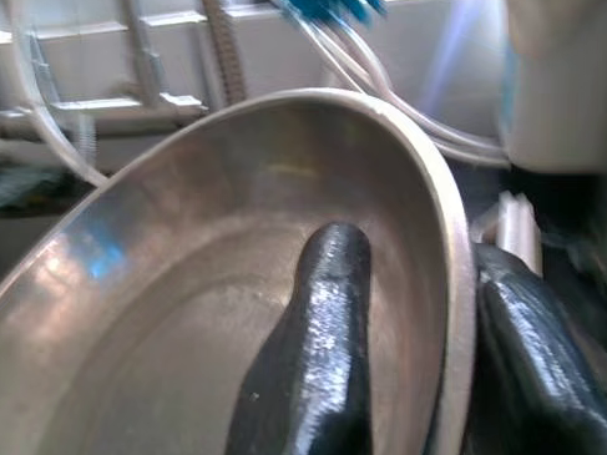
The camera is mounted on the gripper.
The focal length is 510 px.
Range to the point at 200,429?
5.9 in
Which one is more distant from the lens: the point at 84,398 or the point at 490,284?
the point at 84,398
Depth-wise, the point at 175,110 or the point at 186,419: which comes first?
the point at 186,419
